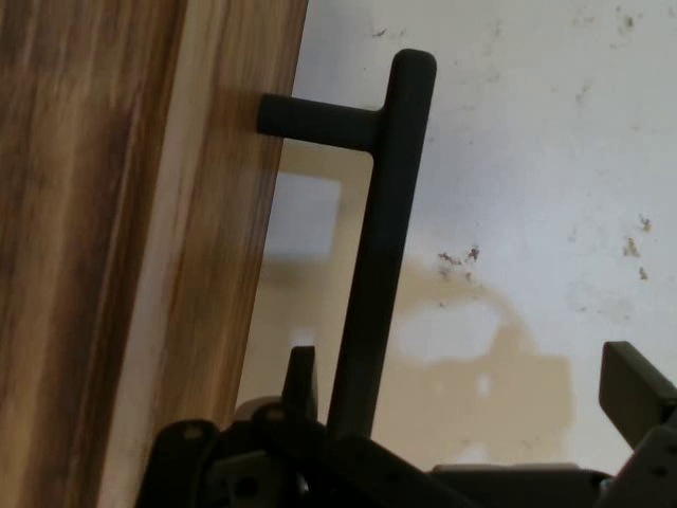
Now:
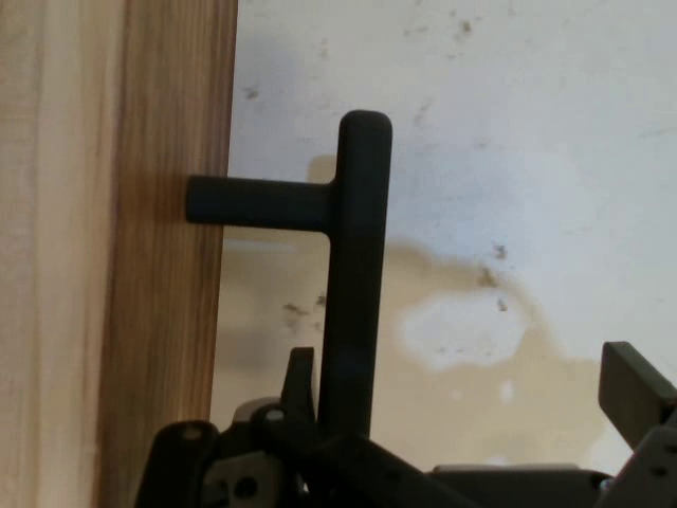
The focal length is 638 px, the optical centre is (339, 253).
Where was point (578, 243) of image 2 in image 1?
out of view
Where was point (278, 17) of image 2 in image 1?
out of view
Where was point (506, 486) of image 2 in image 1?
on the gripper
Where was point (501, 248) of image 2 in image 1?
[648, 221]
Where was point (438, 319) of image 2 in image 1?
[582, 280]
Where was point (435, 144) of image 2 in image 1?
[595, 122]
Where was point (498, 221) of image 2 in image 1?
[647, 197]
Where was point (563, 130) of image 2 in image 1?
out of view
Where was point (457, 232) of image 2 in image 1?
[608, 203]
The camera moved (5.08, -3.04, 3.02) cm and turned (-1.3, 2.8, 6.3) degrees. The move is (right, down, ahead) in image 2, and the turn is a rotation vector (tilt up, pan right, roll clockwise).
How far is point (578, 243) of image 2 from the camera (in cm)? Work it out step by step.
Same point in image 1: out of view, so can't triangulate
Depth ≈ 24.1 cm
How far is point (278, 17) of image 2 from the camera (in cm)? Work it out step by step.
Same point in image 1: out of view, so can't triangulate
Depth ≈ 24.7 cm
